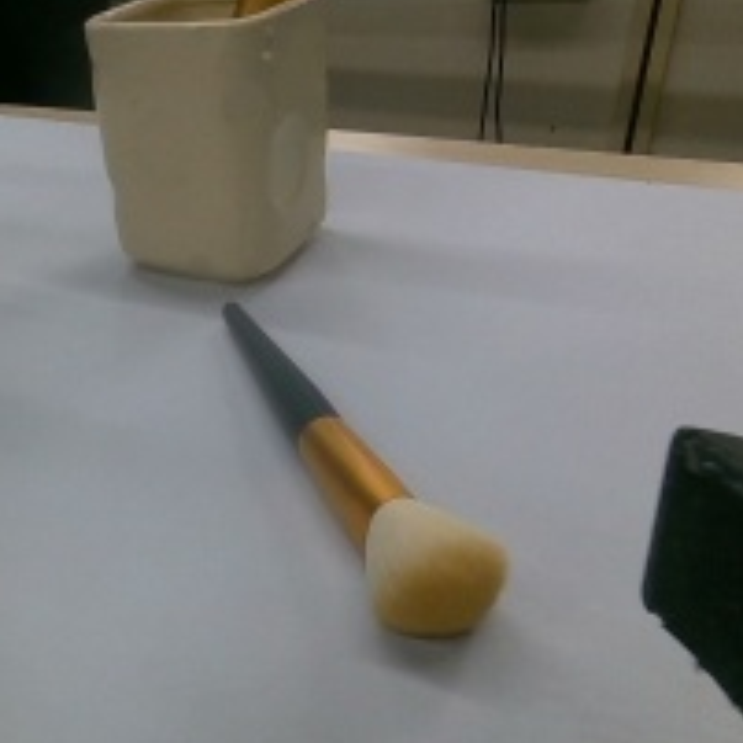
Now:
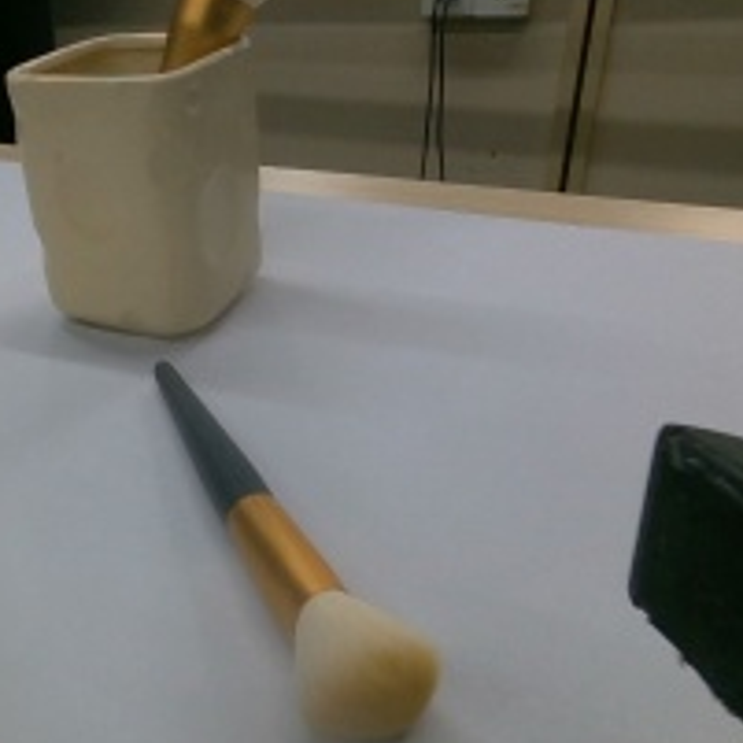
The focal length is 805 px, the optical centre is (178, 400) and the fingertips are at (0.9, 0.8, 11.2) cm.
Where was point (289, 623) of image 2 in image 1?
[359, 529]
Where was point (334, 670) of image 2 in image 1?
[408, 564]
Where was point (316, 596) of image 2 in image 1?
[387, 503]
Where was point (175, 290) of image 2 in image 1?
[244, 235]
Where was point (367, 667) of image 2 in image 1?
[441, 561]
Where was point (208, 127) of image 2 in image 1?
[281, 73]
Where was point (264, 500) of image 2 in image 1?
[333, 422]
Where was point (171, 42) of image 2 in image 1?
out of view
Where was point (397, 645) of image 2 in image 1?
[469, 543]
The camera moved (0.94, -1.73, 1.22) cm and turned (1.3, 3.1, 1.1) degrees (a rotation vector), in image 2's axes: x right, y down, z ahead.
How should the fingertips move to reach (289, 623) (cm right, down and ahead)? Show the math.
Match in image 1: (359, 529)
Lens distortion: small
Corrected for the turn = (359, 529) rotated by (-1.3, -3.1, -1.1) degrees = (317, 543)
Disparity in y = 543 - 623 = -80 px
Pixels from centre = 543 - 400 = 143 px
Depth = (focal length * move down - pixels from centre * move ahead) / disparity = (805 * (-1.73) - 143 * 1.22) / (-80) = (-1392.65 - 174.46) / (-80) = -1567.11 / (-80) = 19.6 cm
Right of the camera = (x - centre x) * depth / focal length = (289 - 178) * 19.6 / 805 = 2.7 cm
Down from the camera = (y - centre y) * depth / focal length = (623 - 400) * 19.6 / 805 = 5.4 cm
Offset = (right, down, depth) - fingertips = (2.7, 5.4, 19.6) - (0.9, 0.8, 11.2) = (1.8, 4.6, 8.4) cm
Between the fingers? no
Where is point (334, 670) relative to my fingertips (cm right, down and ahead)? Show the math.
Match in image 1: (408, 564)
Lens distortion: small
Corrected for the turn = (408, 564) rotated by (-1.3, -3.1, -1.1) degrees = (366, 577)
Disparity in y = 577 - 670 = -93 px
Pixels from centre = 577 - 400 = 177 px
Depth = (focal length * move down - pixels from centre * move ahead) / disparity = (805 * (-1.73) - 177 * 1.22) / (-93) = (-1392.65 - 215.94) / (-93) = -1608.59 / (-93) = 17.3 cm
Right of the camera = (x - centre x) * depth / focal length = (334 - 178) * 17.3 / 805 = 3.4 cm
Down from the camera = (y - centre y) * depth / focal length = (670 - 400) * 17.3 / 805 = 5.8 cm
Offset = (right, down, depth) - fingertips = (3.4, 5.8, 17.3) - (0.9, 0.8, 11.2) = (2.5, 5.0, 6.1) cm
Between the fingers? no
